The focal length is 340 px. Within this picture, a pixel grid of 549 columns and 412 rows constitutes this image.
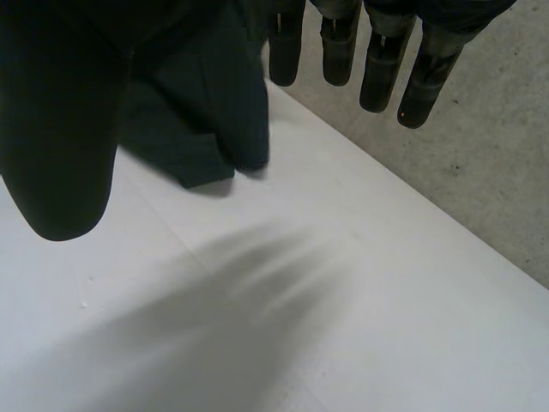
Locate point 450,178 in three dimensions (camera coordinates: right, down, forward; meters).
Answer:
(0.332, -0.045, 0.623)

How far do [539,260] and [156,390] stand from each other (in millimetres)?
652

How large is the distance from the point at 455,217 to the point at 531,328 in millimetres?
264

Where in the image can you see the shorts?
(202,120)

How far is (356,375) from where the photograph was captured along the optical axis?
214mm

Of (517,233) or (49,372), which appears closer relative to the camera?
(49,372)

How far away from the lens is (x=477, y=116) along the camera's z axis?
58.3 cm

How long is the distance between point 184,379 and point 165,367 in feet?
0.035

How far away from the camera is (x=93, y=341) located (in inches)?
6.24

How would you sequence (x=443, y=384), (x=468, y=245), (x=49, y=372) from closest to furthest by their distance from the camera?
(x=49, y=372) < (x=443, y=384) < (x=468, y=245)

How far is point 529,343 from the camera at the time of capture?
363 millimetres

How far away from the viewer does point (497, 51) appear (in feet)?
1.808

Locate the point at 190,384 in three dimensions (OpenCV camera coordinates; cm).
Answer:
(-3.9, 8.8, 16.3)

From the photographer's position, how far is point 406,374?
0.770 feet

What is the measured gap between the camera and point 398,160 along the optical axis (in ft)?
2.208

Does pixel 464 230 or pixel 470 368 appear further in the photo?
pixel 464 230

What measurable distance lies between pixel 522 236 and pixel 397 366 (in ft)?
1.586

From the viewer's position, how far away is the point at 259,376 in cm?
18.3
